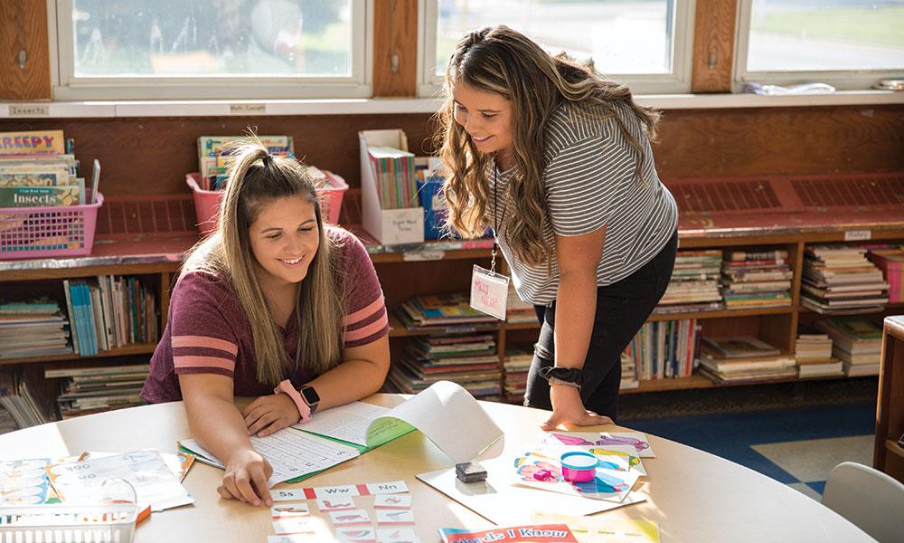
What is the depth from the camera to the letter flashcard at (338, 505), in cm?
170.0
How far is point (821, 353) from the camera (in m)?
4.141
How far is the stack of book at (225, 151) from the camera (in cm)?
354.7
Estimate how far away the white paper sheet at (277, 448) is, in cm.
189.2
